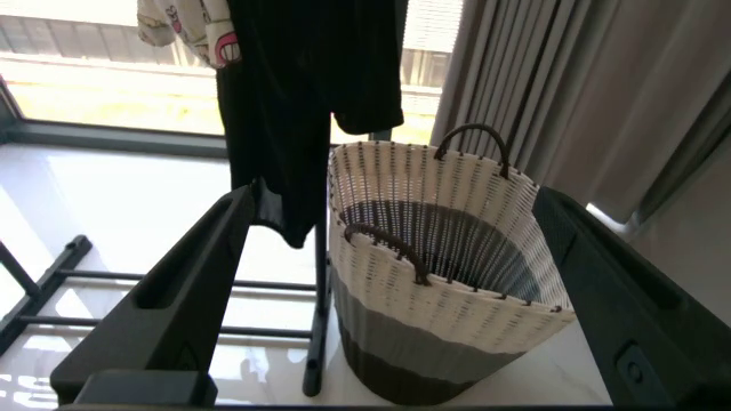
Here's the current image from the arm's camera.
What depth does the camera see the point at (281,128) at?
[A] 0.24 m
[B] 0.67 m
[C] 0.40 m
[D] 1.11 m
[B]
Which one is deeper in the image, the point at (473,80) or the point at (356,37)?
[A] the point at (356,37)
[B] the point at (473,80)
[B]
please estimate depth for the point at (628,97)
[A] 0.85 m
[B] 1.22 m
[B]
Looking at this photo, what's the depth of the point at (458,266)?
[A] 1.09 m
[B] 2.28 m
[A]
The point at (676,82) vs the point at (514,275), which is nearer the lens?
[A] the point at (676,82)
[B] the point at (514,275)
[B]
